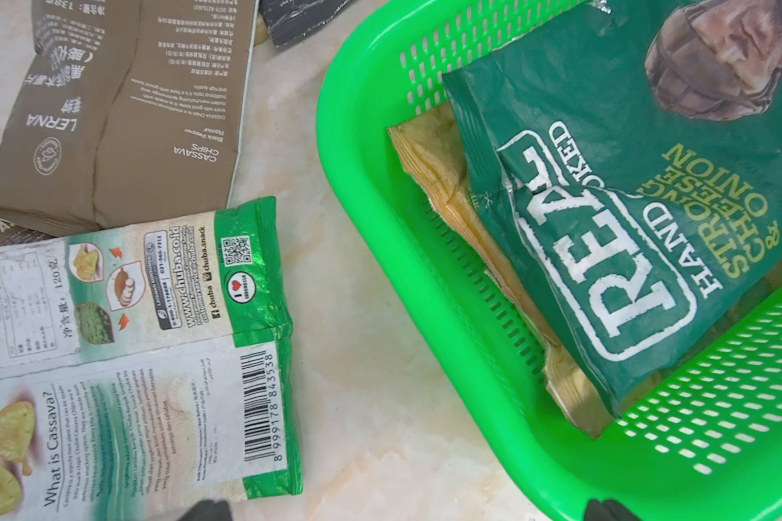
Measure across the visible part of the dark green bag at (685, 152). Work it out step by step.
Real size ≈ 17.5 cm
Opposite edges: (589, 2), (764, 273)
Size in pixels = √((764 - 589)² + (273 - 2)²) = 323 px
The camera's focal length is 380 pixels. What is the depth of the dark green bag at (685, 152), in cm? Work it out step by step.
Distance from the camera = focal length × real size / size in pixels = 380 × 17.5 / 323 = 20.6 cm
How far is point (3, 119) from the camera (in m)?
0.30
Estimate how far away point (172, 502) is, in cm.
23.9
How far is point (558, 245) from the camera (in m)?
0.20
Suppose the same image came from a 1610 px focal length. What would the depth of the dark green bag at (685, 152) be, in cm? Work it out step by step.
Distance from the camera = focal length × real size / size in pixels = 1610 × 17.5 / 323 = 87.2 cm
